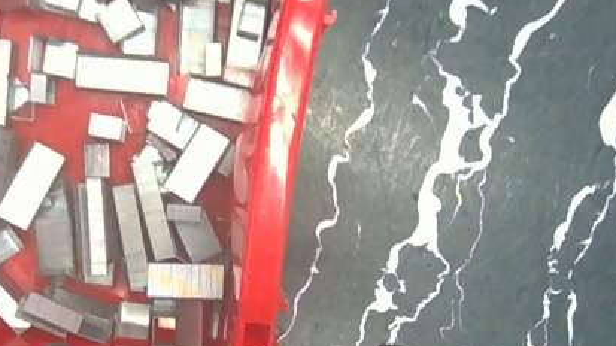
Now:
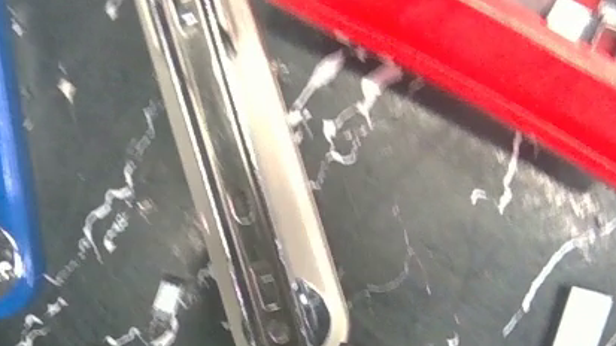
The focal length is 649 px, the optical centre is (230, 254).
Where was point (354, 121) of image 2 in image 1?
out of view
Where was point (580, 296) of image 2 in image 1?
out of view
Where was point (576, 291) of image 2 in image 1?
out of view
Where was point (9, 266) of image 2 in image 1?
out of view
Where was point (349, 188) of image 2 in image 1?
out of view
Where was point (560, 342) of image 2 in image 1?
out of view
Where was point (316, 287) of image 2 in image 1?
out of view
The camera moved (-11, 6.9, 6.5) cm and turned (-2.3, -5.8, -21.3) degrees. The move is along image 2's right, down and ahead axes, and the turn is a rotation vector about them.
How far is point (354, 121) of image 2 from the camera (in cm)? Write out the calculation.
In image 1: out of view, so can't triangulate
Depth ~ 19.7 cm
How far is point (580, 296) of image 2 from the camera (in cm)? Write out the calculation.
In image 1: out of view, so can't triangulate
Depth ~ 19.4 cm
